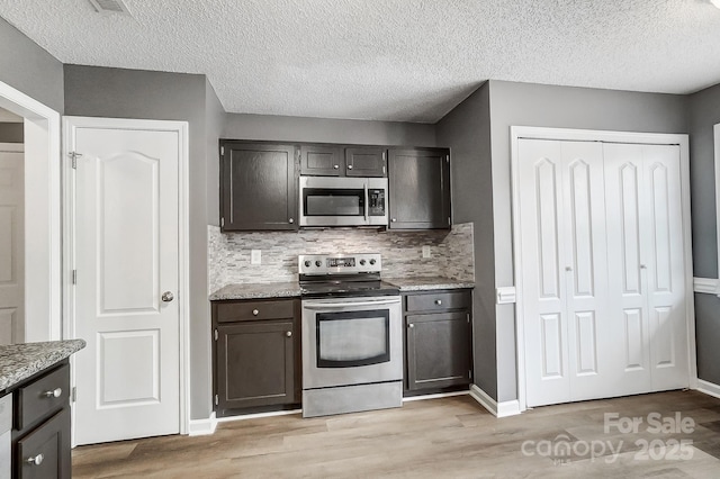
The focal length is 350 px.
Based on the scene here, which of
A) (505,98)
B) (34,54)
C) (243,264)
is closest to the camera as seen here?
(34,54)

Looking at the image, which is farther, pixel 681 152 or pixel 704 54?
pixel 681 152

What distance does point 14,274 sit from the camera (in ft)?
8.48

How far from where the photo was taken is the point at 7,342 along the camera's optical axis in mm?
2549

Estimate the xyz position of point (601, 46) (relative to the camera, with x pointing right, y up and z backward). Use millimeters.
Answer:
(1570, 1255, -2279)

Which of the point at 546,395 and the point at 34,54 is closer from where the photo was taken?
the point at 34,54

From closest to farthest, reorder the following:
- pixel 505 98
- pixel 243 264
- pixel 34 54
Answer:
pixel 34 54 < pixel 505 98 < pixel 243 264

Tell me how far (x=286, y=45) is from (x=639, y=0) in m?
1.96

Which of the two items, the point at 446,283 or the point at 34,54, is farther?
the point at 446,283

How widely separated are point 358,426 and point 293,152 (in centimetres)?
230

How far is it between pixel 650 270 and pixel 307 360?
2.95 metres

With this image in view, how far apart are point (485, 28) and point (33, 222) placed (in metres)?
3.02

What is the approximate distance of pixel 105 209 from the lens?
2381 millimetres

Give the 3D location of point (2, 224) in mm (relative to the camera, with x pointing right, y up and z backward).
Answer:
(-2648, 113, -2598)

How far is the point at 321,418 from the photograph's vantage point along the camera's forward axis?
267 centimetres

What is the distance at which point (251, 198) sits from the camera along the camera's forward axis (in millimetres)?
3043

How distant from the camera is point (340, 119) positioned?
3555mm

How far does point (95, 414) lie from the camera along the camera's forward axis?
7.65 ft

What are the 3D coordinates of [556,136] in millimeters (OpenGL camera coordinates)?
(1563, 819, -2789)

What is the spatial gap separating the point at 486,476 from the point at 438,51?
2594 millimetres

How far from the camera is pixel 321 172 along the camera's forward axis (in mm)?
3199

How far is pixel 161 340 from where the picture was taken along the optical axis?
2418 mm

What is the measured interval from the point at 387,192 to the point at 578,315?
6.22 feet
